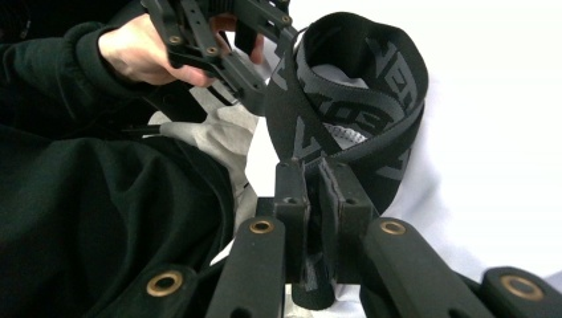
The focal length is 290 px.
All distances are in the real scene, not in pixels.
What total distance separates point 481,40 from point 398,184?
9.2cm

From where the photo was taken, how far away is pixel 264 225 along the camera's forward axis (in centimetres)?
7.1

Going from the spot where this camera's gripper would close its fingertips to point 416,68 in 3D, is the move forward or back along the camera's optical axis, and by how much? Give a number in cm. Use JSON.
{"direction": "forward", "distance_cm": 4.3}

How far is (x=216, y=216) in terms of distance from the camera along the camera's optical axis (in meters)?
0.284

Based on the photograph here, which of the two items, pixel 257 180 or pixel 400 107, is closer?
pixel 400 107

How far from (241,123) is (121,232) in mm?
188

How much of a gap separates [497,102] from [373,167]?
2.82 inches

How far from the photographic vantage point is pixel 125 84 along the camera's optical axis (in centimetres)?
28.5

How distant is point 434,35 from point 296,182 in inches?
5.69

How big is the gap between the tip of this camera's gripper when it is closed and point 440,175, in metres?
0.071

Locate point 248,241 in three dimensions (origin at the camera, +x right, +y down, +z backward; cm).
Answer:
(-0.7, 1.8, -6.5)

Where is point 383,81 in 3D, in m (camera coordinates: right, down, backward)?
(0.065, -0.049, -0.179)

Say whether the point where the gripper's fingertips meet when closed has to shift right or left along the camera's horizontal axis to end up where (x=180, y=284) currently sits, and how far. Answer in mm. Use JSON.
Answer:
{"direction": "left", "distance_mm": 28}

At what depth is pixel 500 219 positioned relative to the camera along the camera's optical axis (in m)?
0.115

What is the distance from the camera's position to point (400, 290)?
51 millimetres

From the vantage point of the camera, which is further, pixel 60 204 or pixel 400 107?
pixel 60 204

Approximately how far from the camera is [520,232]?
4.34 inches

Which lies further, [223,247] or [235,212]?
[235,212]

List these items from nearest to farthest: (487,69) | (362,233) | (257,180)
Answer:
(362,233) → (487,69) → (257,180)

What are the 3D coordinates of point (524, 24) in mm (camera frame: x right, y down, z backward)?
(122, -68, -143)

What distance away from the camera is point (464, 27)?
0.161 meters

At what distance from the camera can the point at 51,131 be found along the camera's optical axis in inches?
13.52

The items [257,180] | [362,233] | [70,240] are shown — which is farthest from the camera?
[70,240]

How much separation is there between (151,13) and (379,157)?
189 millimetres

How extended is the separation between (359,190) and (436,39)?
0.450ft

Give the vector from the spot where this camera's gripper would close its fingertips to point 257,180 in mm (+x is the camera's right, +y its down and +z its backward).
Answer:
(-25, 7, -101)

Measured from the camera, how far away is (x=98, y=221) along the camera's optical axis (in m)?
0.256
